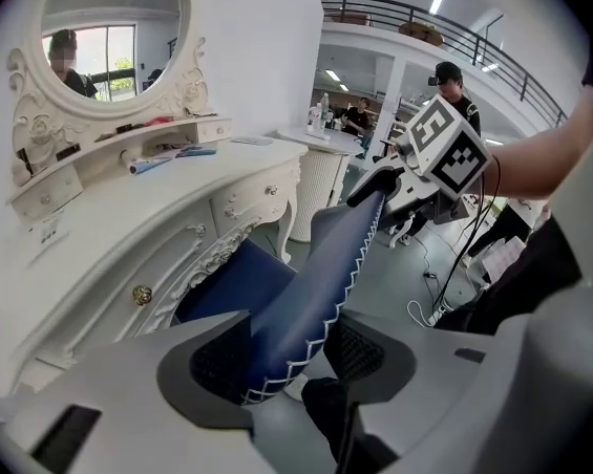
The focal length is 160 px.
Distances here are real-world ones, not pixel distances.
dist the spot at (347, 358) to the spot at (289, 174)?
=> Looks like 546 millimetres.
How far is the spot at (322, 329) from the spot at (334, 164)?
=> About 921 millimetres apart.
How much distance lies between the spot at (419, 271) and the spot at (314, 205), point to point?
=> Around 1180 millimetres.
Which is farther out, the spot at (314, 205) or the spot at (334, 164)?
=> Looks like the spot at (314, 205).
Please report the distance between the lens and the spot at (289, 174).
=> Its depth is about 532 millimetres.
